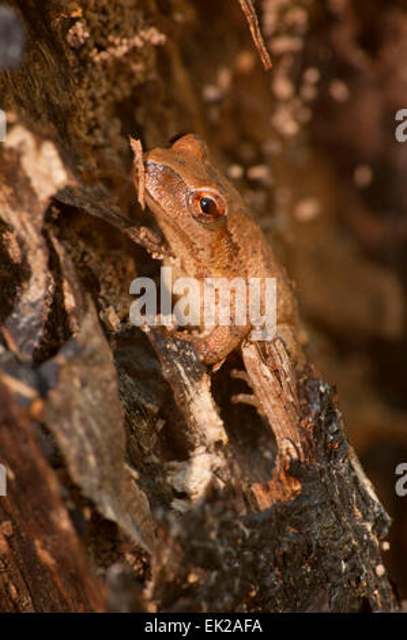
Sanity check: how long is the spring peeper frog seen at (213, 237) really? 1.0 in.
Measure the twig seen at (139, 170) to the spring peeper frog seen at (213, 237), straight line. 0.4 in.
